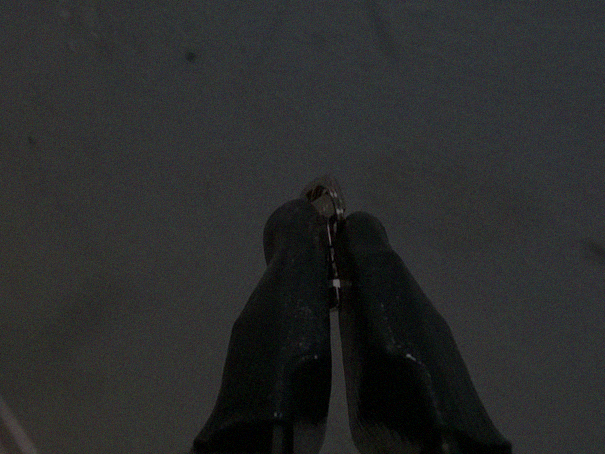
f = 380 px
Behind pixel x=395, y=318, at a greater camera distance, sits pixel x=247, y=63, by 0.17 m.
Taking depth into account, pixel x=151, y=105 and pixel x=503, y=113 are 0.24 m apart.
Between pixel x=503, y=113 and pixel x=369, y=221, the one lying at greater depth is pixel x=503, y=113.
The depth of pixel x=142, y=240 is 0.33 m.
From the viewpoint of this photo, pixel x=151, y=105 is 0.29 m away.
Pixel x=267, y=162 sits 0.24 m from the camera.
